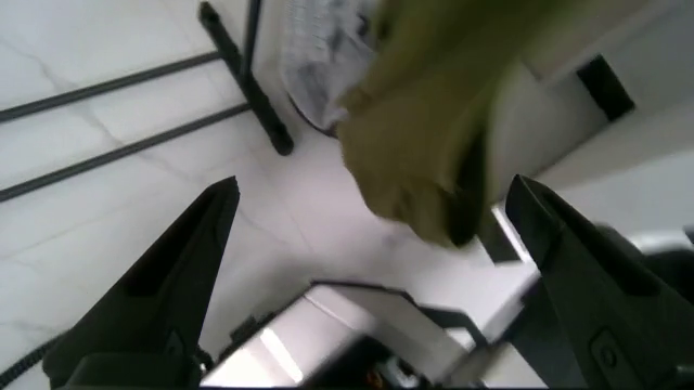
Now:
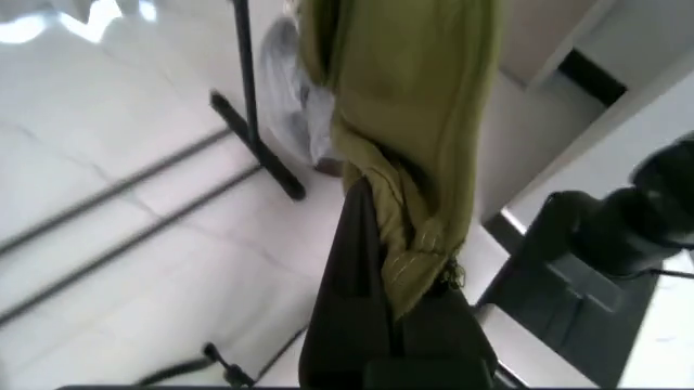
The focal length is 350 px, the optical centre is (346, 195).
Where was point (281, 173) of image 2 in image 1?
[268, 118]
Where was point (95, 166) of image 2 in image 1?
[40, 61]
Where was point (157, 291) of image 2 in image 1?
[105, 229]
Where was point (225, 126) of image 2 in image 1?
[212, 48]
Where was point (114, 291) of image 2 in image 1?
[51, 221]
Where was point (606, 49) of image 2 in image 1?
[633, 63]
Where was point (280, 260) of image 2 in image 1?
[252, 217]
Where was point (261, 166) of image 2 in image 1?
[248, 106]
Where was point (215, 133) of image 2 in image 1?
[199, 55]
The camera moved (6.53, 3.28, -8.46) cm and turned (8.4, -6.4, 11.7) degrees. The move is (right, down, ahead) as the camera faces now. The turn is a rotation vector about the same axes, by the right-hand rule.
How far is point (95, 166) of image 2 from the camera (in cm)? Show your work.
Match in image 1: (40, 61)
Lens distortion: small
Without the rotation = (40, 61) rotated by (-8.4, 6.4, -11.7) degrees = (98, 178)
Shift in y = 178 - 166 = 12 px
Pixels from centre = 178 - 195 = -17 px
Depth = (focal length * move down - pixels from centre * move ahead) / shift = (350 * 3.28 - (-17) * (-8.46)) / 12 = (1148 - 143.82) / 12 = 1004.18 / 12 = 83.7 cm
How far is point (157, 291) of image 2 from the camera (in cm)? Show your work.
Match in image 1: (105, 229)
Lens distortion: small
Without the rotation = (105, 229) rotated by (-8.4, 6.4, -11.7) degrees = (168, 321)
Shift in y = 321 - 291 = 30 px
Pixels from centre = 321 - 195 = 126 px
Depth = (focal length * move down - pixels from centre * move ahead) / shift = (350 * 3.28 - 126 * (-8.46)) / 30 = (1148 - (-1065.96)) / 30 = 2213.96 / 30 = 73.8 cm
